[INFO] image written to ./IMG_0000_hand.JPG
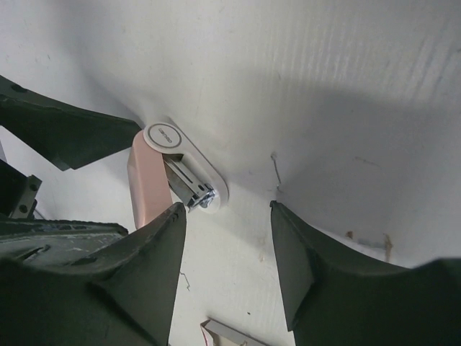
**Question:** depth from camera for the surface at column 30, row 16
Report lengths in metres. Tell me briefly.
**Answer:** Maybe 0.267 meters.

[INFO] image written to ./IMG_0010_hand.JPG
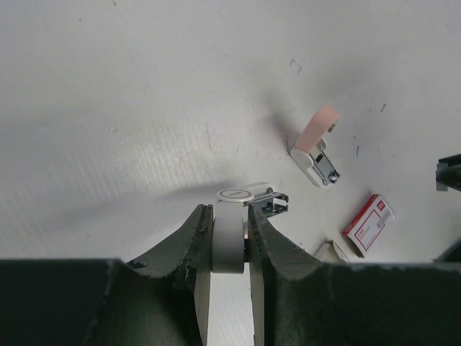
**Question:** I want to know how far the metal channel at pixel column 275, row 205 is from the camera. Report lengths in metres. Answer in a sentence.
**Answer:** The camera is 0.211 meters from the metal channel at pixel column 275, row 205.

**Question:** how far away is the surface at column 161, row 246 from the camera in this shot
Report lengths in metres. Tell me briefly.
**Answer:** About 0.089 meters from the camera.

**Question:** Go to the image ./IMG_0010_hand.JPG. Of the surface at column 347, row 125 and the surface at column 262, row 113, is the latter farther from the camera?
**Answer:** no

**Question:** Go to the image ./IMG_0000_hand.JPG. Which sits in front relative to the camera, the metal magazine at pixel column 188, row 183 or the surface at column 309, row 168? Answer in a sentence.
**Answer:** The surface at column 309, row 168 is closer.

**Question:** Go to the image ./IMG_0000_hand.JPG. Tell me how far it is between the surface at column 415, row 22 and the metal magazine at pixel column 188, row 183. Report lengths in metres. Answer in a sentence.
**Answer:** That's roughly 0.126 meters.

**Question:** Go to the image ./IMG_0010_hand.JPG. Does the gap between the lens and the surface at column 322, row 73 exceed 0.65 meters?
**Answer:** no

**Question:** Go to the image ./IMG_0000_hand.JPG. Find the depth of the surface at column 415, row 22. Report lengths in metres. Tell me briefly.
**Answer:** Looks like 0.091 meters.

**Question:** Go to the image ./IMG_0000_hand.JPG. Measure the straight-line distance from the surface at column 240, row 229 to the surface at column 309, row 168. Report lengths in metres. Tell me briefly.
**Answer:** Straight line: 0.065 meters.

